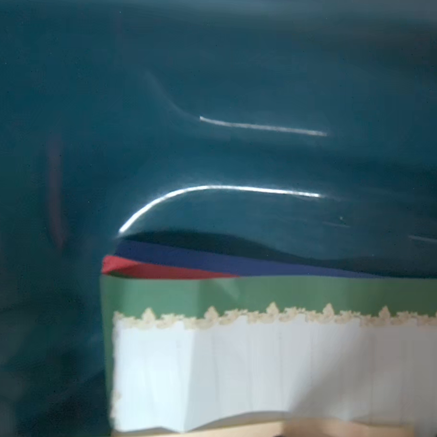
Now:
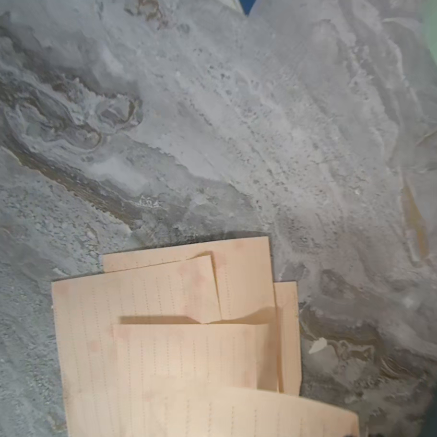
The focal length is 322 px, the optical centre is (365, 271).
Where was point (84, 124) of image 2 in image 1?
out of view
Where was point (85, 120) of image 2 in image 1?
out of view
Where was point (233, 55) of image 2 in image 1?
out of view
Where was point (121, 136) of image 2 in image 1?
out of view
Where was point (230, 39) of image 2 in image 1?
out of view
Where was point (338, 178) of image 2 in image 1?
out of view
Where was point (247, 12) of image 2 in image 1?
out of view
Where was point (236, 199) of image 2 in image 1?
out of view
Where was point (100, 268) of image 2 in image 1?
out of view
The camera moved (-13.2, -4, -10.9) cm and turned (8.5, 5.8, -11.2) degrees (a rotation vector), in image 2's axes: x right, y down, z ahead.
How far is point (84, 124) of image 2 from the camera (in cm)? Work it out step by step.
Match in image 1: out of view, so can't triangulate
Estimated depth ≈ 20.1 cm
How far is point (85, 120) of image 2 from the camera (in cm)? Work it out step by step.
Match in image 1: out of view, so can't triangulate
Estimated depth ≈ 20.1 cm
